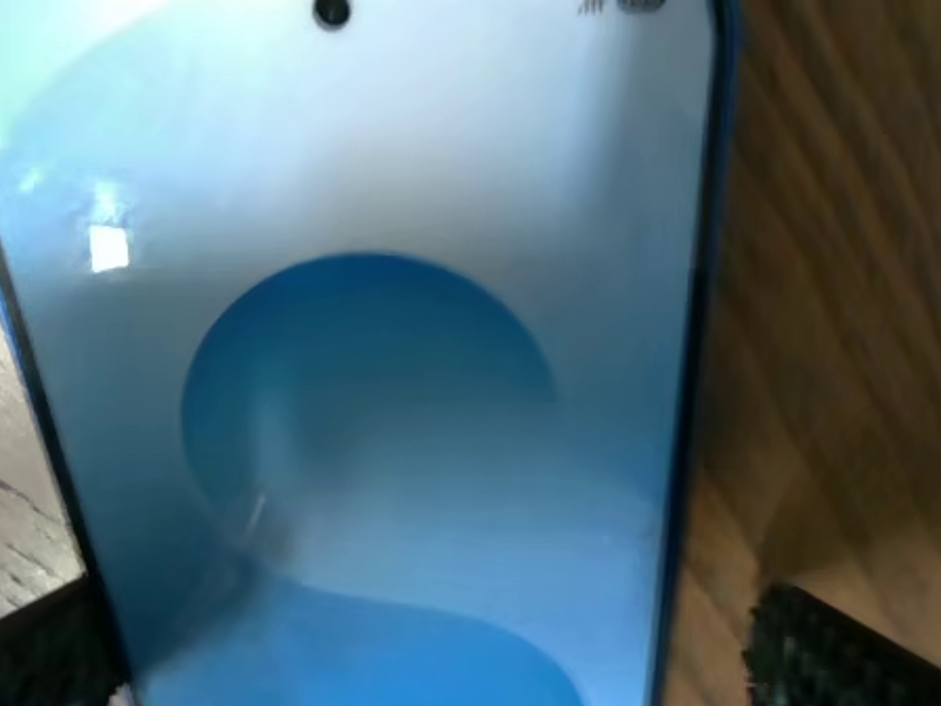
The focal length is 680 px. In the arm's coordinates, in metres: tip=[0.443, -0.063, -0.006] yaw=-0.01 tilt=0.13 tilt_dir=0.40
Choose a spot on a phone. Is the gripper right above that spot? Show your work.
Phone: at (344, 208)
Going straight down, the gripper lands at: (434, 618)
Gap right in the image ~ -0.010 m
Gap up in the image ~ 0.056 m
Image right, in the arm's axes = (cos(yaw), sin(yaw)) = (cos(-0.01), sin(-0.01)) = (1.000, -0.010)
Image up, in the arm's axes = (-sin(yaw), cos(yaw)) = (0.010, 1.000)
Move = gap right * image right + gap up * image up = -0.010 * (1.000, -0.010) + 0.056 * (0.010, 1.000) = (-0.009, 0.056) m
Target = tip + move = (0.443, -0.063) + (-0.009, 0.056) = (0.434, -0.007) m
Length of the move = sqrt((-0.009)**2 + 0.056**2) = 0.057 m
Lined up (within 0.02 m)? 0.057 >= 0.02, so no
